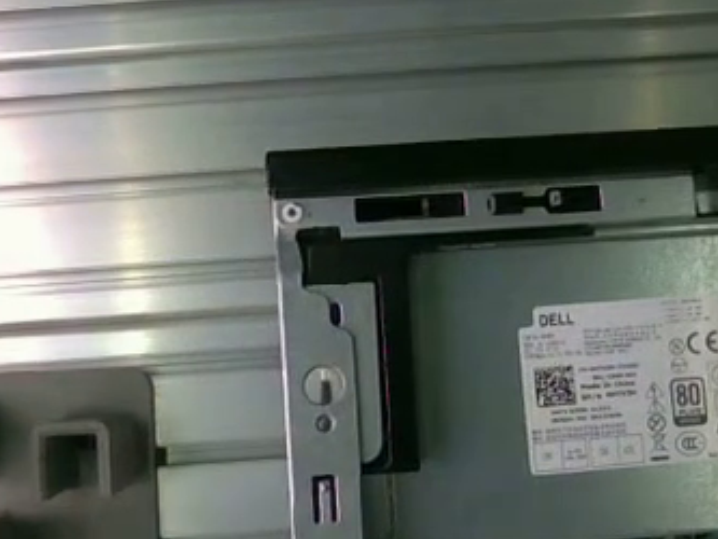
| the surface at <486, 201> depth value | 8.3 in |
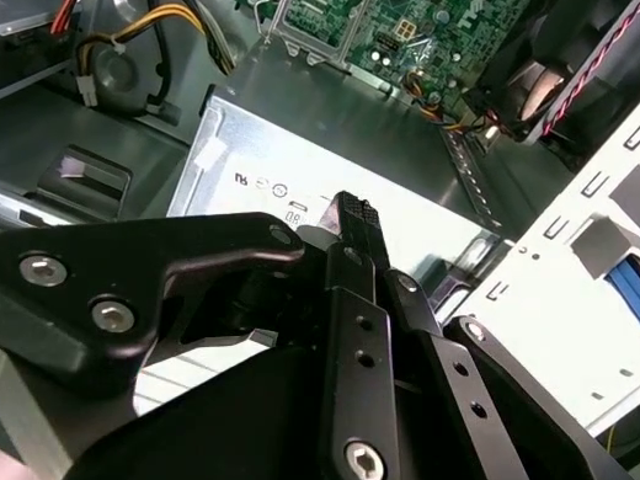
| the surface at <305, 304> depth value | 4.5 in |
